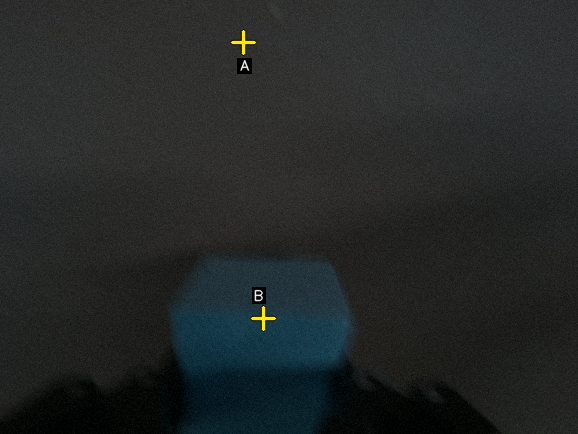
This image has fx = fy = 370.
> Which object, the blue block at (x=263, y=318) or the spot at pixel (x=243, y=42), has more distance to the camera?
The spot at pixel (x=243, y=42).
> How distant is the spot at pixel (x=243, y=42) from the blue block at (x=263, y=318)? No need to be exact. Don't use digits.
One hundred thirty-six millimetres.
